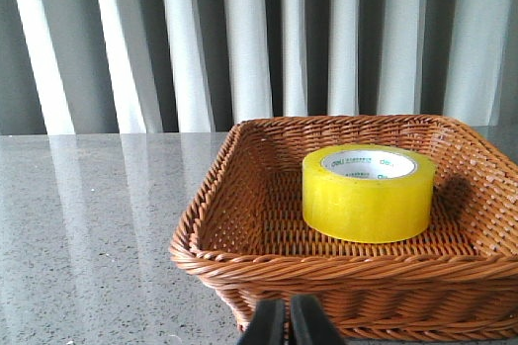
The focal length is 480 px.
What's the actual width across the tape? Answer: 10.6 centimeters.
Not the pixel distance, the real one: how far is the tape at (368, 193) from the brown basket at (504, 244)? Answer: 10.2 centimeters.
